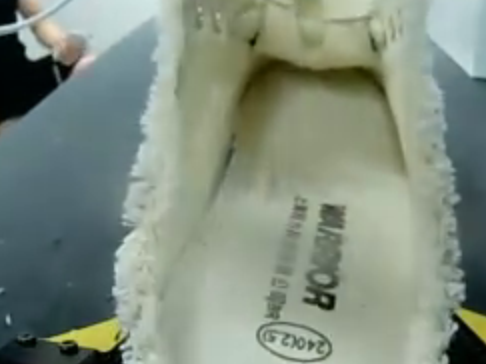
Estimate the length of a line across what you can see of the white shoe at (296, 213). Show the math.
Real size ≈ 7.0 cm
Edge pixels: (133, 226), (452, 202)
Size in pixels = √((452 − 133)² + (226 − 202)²) = 320 px
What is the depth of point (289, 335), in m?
0.09
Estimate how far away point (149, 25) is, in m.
0.56
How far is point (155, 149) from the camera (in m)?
0.10
